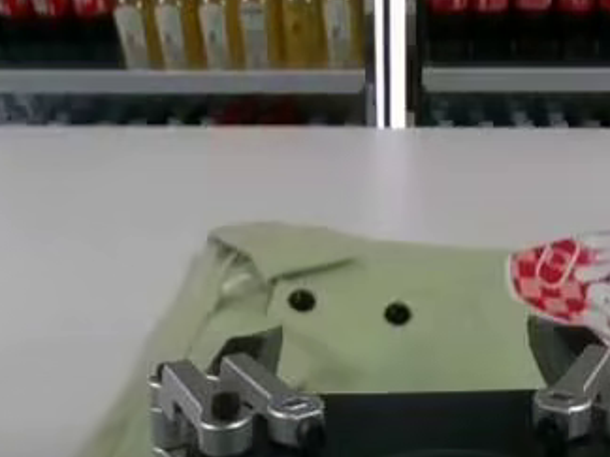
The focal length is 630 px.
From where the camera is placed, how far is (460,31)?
1.024 metres

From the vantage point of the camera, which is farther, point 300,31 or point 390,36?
point 300,31

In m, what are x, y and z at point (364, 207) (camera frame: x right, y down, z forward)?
(0.047, -0.016, 0.478)

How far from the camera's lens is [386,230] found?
17.59 inches

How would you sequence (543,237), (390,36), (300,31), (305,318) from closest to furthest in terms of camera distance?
(305,318)
(543,237)
(390,36)
(300,31)

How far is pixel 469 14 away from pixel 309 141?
1.849 feet

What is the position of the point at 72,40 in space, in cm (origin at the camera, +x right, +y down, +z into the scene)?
(-40.5, -33.4, 115.7)

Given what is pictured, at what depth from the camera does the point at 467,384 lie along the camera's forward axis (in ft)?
0.902

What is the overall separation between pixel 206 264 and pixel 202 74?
0.754 m

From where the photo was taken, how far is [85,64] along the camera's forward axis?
116.1cm

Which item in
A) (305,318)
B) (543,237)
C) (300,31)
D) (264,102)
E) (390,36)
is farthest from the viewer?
(264,102)

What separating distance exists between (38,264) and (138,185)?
123 mm

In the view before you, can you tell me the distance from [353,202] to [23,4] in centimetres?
89.7

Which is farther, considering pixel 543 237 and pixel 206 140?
pixel 206 140

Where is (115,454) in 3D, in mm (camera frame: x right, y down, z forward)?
(-81, 98, 290)

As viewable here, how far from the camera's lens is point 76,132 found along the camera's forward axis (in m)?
0.665

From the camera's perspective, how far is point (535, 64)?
39.84 inches

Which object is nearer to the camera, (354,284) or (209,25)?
(354,284)

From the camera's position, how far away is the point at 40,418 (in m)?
0.322

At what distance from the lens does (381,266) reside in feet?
1.158

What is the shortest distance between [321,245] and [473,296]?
9.4 centimetres

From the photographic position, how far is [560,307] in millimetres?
312

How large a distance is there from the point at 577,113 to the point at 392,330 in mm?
1064
